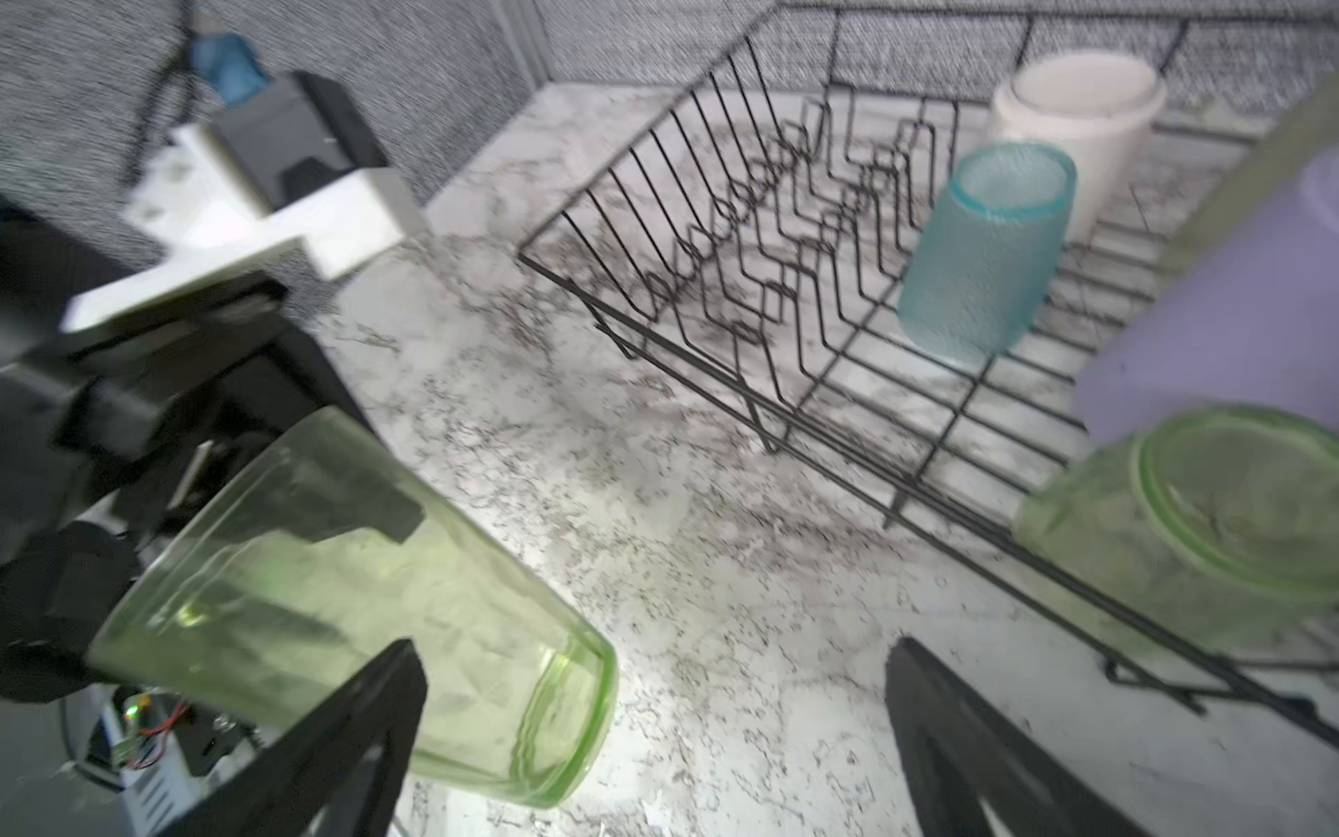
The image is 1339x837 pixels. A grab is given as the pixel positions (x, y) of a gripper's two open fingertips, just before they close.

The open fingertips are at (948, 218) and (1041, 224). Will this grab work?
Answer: No

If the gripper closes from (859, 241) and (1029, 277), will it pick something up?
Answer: No

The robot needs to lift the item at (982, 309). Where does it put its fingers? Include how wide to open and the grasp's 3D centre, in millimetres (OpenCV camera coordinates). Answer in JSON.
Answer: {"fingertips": [[906, 222], [1089, 248]], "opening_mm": 86, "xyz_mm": [187, -86, 256]}

